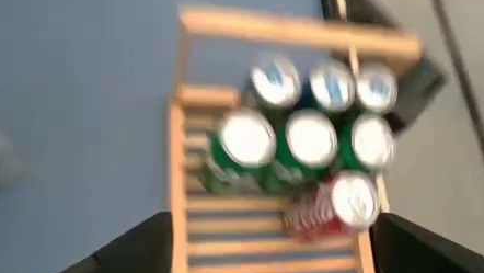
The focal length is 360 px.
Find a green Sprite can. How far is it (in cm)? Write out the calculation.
Pixel: (308, 140)
Opposite edges: (277, 146), (331, 164)
Span in pixels = sqrt((331 - 277)**2 + (164 - 146)**2) = 57 px
Real span ~ 5.6 cm
Depth = focal length * real span / span in pixels = 360 * 5.6 / 57 = 35.4 cm
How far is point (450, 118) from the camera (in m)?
1.680
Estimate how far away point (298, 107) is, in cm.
36.8
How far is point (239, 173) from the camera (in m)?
0.340
